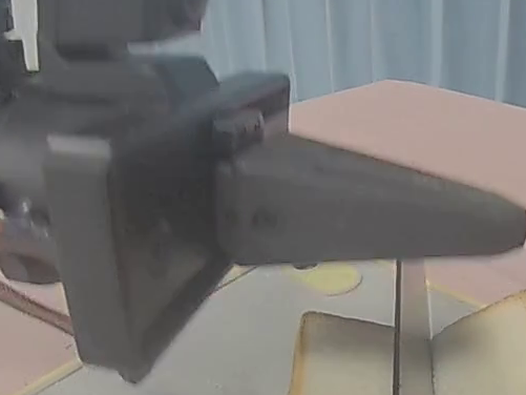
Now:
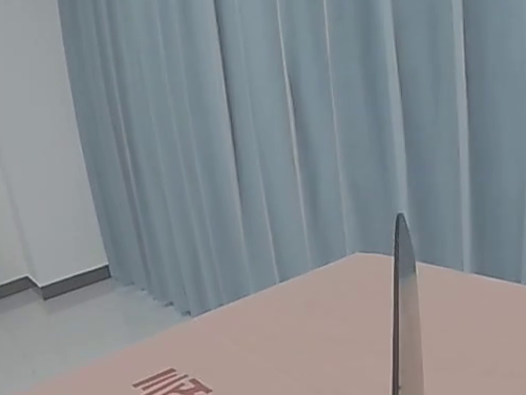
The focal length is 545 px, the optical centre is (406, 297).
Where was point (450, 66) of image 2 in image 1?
out of view
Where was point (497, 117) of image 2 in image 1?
out of view
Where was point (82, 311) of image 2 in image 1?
hidden
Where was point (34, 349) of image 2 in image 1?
hidden
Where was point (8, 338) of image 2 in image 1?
hidden
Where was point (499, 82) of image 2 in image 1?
out of view
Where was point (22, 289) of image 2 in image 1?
hidden
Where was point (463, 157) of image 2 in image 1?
[504, 7]
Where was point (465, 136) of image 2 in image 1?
out of view
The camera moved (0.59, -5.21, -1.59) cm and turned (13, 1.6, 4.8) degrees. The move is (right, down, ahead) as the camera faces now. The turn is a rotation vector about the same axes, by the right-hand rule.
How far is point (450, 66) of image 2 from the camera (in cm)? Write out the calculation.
In image 1: out of view, so can't triangulate
Depth ≈ 105.7 cm
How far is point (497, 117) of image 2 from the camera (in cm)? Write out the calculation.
In image 1: out of view, so can't triangulate
Depth ≈ 101.7 cm
